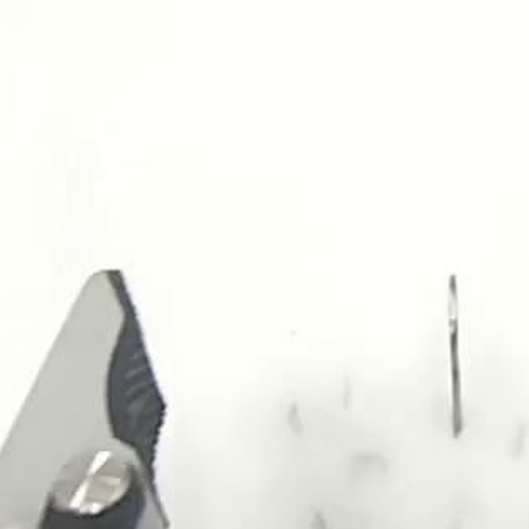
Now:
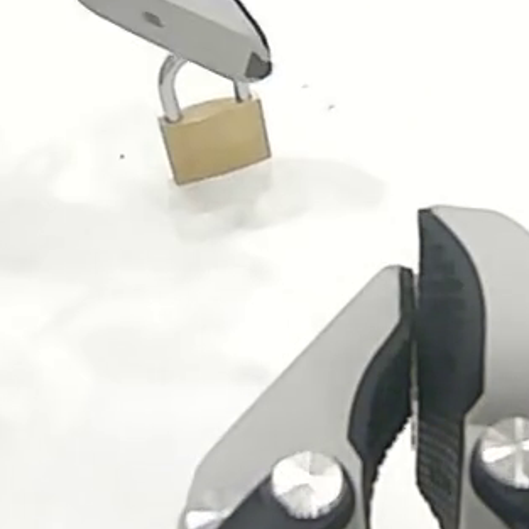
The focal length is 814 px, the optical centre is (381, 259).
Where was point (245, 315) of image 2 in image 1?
out of view
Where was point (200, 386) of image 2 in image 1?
[207, 68]
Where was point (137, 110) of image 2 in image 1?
out of view
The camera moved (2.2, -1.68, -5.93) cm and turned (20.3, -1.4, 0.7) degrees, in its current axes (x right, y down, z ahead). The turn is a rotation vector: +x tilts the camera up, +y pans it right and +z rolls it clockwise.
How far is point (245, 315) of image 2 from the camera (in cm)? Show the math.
In image 1: out of view, so can't triangulate
Estimated depth ≈ 30.6 cm
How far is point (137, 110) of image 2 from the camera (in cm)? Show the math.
In image 1: out of view, so can't triangulate
Estimated depth ≈ 40.6 cm
